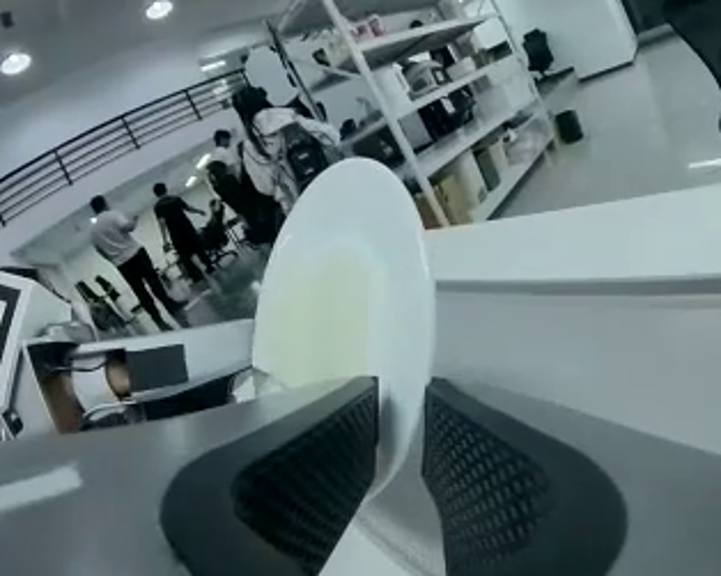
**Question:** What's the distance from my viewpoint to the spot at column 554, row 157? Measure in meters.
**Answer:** 2.624 meters

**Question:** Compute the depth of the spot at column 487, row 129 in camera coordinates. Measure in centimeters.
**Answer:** 210.2 centimeters

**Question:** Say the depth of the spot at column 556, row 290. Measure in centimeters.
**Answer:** 28.7 centimeters

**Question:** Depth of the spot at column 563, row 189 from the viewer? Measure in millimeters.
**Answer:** 2107 millimeters

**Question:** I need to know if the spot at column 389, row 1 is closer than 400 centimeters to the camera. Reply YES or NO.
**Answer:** YES

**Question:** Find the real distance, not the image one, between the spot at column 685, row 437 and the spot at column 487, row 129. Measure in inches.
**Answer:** 94.2 inches

